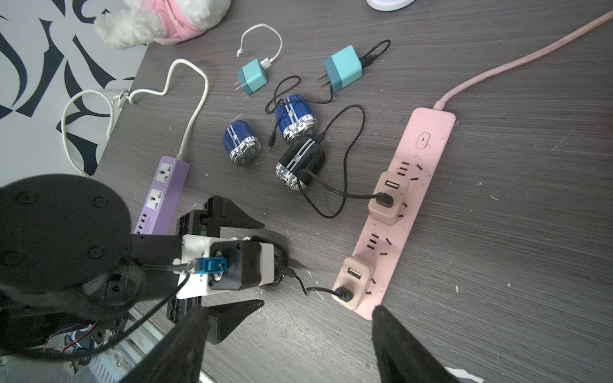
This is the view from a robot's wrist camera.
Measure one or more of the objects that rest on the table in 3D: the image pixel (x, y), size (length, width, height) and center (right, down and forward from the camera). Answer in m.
teal USB charger: [344, 67]; [0.108, 0.038, 0.033]; [0.073, -0.174, 0.322] m

